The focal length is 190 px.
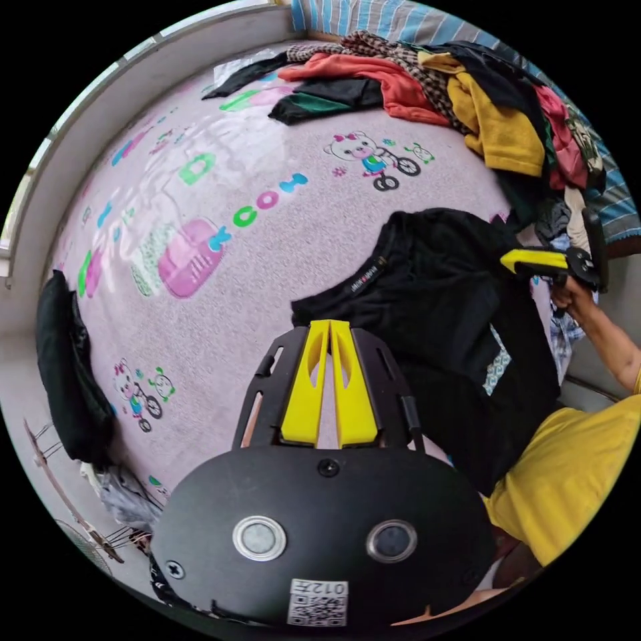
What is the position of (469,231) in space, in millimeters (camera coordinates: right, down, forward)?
(353, -228, 331)

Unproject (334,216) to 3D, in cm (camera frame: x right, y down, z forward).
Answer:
(2.5, -23.0, 35.2)

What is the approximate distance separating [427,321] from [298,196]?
1.259 feet

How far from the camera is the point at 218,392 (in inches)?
13.91

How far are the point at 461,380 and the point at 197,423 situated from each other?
24.68 inches

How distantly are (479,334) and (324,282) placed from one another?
1.223ft

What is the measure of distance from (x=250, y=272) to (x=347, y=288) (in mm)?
196

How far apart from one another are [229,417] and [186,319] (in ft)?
0.777

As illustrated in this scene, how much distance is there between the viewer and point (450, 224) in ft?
1.118

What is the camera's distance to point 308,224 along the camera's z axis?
1.156 ft

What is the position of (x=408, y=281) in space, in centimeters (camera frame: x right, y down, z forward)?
(17.4, -9.1, 35.0)

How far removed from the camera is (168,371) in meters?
0.350

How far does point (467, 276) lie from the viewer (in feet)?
1.139

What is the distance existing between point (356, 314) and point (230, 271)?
0.270 m

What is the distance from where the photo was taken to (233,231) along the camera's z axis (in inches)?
13.83

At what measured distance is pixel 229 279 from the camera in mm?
352

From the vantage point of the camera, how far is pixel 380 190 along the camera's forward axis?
35.2 centimetres

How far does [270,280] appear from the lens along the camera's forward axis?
35.2 cm
